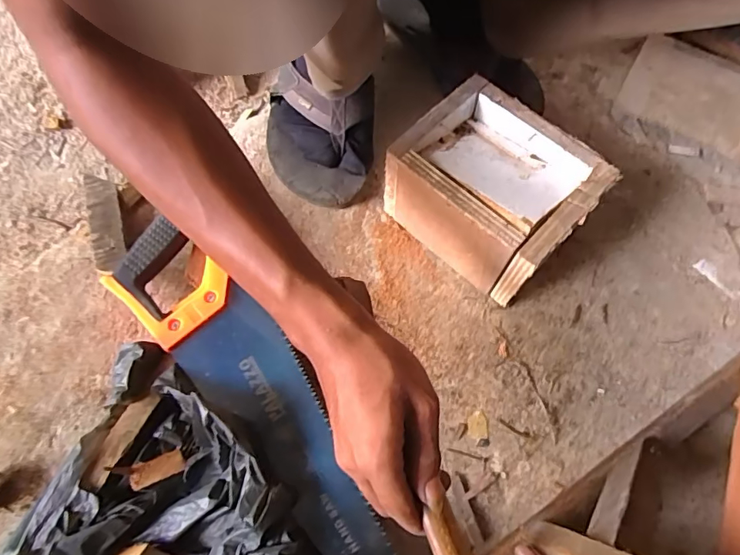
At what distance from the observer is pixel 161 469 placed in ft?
1.292

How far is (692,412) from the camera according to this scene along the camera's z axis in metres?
0.408

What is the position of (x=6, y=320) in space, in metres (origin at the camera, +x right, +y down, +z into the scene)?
(-0.356, 0.042, 0.470)

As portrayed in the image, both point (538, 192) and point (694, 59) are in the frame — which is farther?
point (694, 59)

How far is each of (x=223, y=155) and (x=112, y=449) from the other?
0.860ft

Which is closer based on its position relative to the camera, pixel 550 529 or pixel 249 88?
pixel 550 529

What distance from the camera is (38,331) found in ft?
1.522

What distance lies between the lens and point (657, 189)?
0.528 meters

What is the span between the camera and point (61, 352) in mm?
455

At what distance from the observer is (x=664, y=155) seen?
544 millimetres

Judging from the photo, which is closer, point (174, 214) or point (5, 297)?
point (174, 214)

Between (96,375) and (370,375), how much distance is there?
295 mm

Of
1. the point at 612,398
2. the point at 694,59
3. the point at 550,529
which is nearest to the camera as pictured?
the point at 550,529

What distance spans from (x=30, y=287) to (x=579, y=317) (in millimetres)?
545

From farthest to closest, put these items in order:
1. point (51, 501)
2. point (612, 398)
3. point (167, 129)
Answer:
point (612, 398) > point (51, 501) > point (167, 129)

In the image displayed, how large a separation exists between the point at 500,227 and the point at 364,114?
0.682 ft

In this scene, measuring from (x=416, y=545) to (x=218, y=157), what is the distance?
0.336 m

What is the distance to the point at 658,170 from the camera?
0.536 m

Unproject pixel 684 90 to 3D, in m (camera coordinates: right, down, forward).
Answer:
(0.356, -0.212, 0.559)

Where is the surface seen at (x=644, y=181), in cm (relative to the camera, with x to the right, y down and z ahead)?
(29.7, -10.4, 53.4)

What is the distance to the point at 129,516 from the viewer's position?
0.368 metres

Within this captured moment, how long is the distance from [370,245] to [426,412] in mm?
235

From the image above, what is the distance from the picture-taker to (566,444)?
0.432 meters
